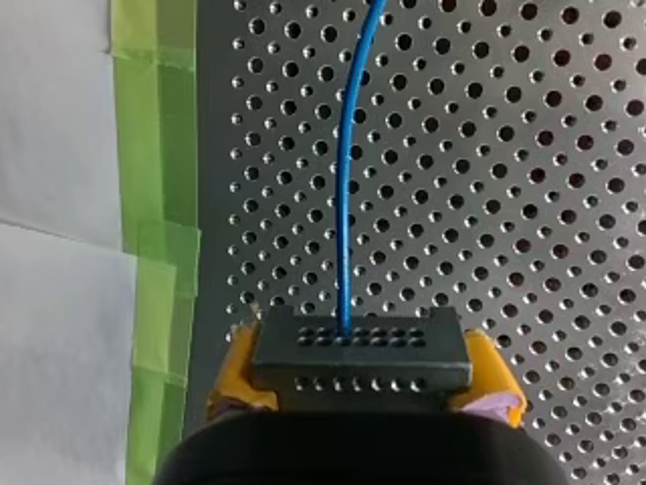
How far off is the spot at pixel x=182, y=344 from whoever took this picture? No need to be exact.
41 centimetres.
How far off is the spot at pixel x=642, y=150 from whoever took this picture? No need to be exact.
31 centimetres.
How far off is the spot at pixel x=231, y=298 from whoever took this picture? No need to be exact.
39 centimetres.
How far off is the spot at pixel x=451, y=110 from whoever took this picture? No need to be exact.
33 centimetres.
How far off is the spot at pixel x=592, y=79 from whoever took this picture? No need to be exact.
30 centimetres.
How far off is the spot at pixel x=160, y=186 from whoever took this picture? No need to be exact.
38 centimetres.
